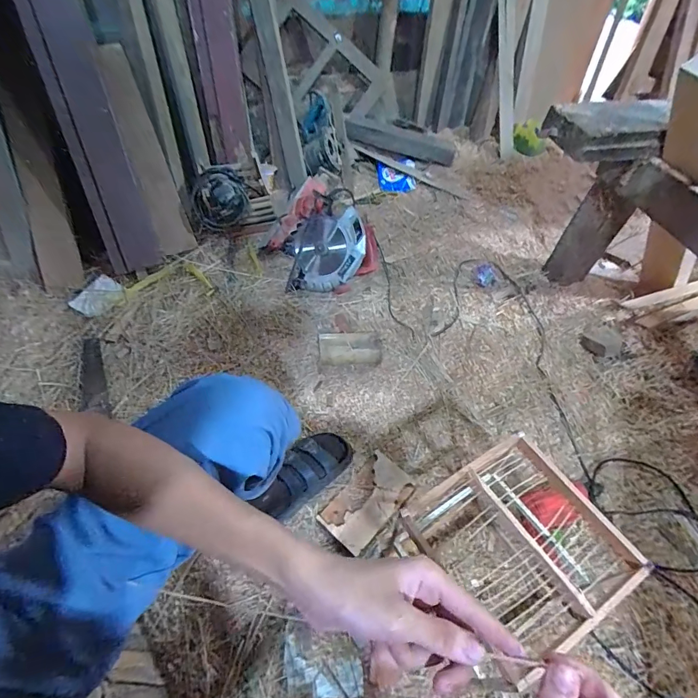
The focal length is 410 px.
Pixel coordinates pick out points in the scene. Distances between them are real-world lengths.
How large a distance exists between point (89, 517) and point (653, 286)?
51.11 inches

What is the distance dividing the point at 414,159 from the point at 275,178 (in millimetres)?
546

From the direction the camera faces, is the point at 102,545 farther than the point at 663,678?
No

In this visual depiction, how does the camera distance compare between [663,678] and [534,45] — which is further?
[534,45]

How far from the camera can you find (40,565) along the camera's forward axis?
0.372m

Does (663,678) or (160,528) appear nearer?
(160,528)

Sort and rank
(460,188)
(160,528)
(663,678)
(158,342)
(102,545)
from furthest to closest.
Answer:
(460,188)
(158,342)
(663,678)
(102,545)
(160,528)

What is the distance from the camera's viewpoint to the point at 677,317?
40.92 inches

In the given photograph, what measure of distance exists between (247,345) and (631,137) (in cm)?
98.2

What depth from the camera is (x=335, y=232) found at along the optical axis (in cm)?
111.5

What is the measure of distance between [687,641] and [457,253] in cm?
107.4

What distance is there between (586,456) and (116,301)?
1269 mm

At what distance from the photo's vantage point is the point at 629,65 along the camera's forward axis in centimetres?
202.2

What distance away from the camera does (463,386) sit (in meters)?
1.053

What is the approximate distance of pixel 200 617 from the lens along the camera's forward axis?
2.358ft

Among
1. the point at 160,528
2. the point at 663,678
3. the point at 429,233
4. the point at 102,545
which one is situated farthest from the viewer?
the point at 429,233

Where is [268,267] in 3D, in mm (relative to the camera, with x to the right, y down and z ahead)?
(-246, -249, 1244)

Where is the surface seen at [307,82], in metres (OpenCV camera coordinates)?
(-0.166, -1.070, 1.639)

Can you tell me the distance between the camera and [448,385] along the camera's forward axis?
1.048 meters

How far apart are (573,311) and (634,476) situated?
460mm

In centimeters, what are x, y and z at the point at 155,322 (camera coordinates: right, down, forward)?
(-51.8, -7.2, 109.6)

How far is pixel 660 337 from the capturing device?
0.998m

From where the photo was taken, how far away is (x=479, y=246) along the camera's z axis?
1.400 meters
